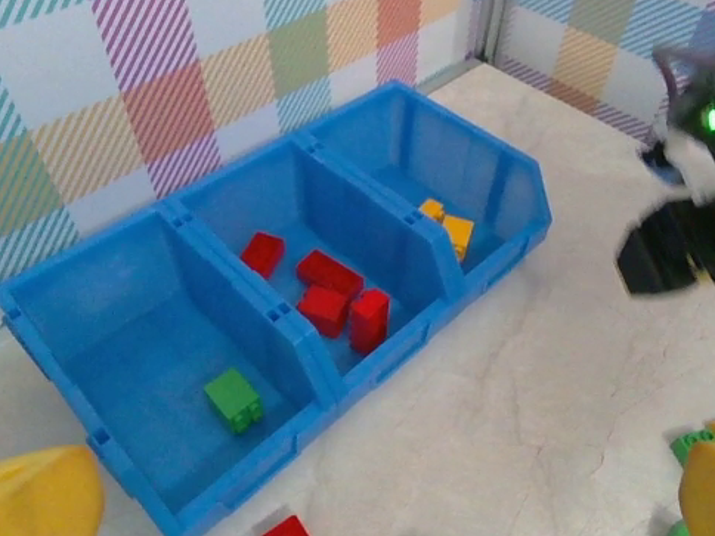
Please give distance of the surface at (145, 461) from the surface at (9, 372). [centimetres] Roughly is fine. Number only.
17

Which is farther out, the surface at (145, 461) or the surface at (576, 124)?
surface at (576, 124)

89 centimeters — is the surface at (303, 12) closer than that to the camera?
Yep.

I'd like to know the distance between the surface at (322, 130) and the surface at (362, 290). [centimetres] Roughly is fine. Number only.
17

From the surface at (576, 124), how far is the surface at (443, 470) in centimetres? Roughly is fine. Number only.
55

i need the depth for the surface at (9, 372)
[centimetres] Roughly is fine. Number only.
55

